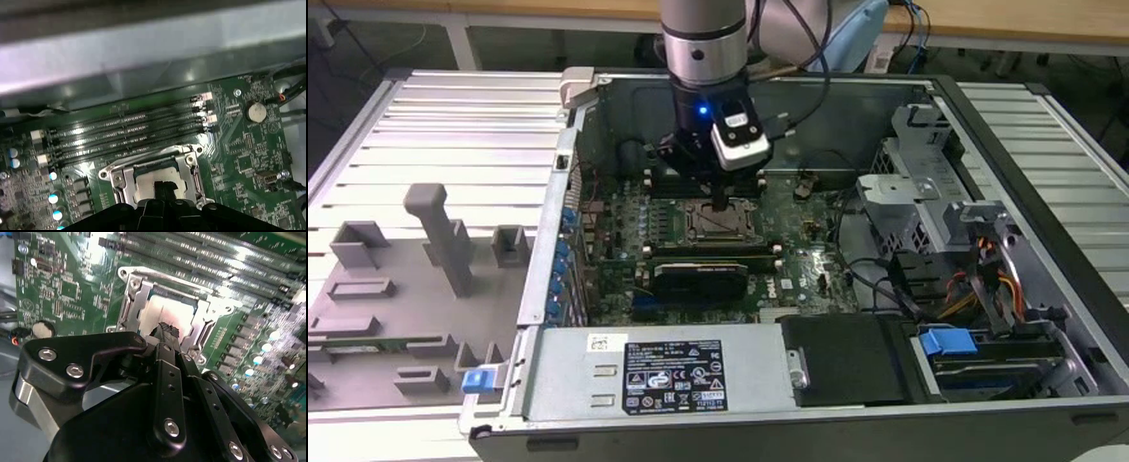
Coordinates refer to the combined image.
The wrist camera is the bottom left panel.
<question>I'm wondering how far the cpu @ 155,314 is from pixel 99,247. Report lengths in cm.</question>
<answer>7.1 cm</answer>
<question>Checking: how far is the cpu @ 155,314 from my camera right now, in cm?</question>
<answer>16.5 cm</answer>
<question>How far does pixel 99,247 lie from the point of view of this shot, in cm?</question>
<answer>15.2 cm</answer>
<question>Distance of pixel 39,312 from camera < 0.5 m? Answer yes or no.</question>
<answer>yes</answer>
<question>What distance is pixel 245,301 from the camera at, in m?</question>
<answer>0.158 m</answer>
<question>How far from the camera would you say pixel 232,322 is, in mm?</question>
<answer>168 mm</answer>
